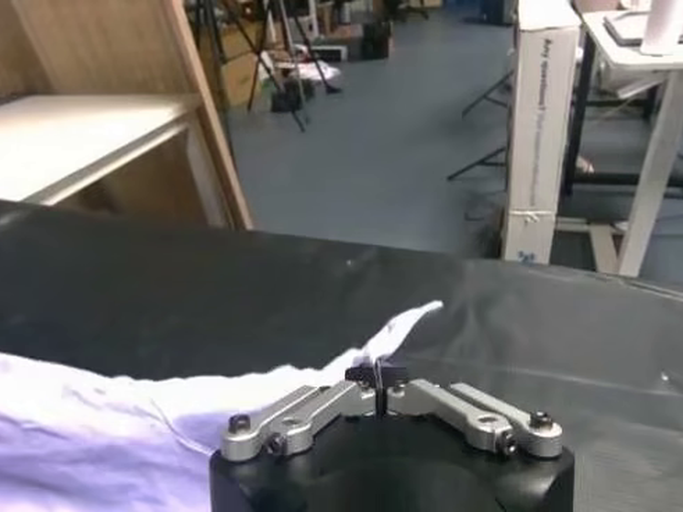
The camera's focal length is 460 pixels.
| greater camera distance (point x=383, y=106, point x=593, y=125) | Point x=383, y=106. |
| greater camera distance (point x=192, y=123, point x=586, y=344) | Point x=192, y=123. |
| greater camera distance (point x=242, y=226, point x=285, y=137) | Point x=285, y=137. |
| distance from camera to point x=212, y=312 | 0.4 meters. |
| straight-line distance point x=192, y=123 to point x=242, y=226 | 0.3 meters. |
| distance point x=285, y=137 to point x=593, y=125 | 2.0 meters. |
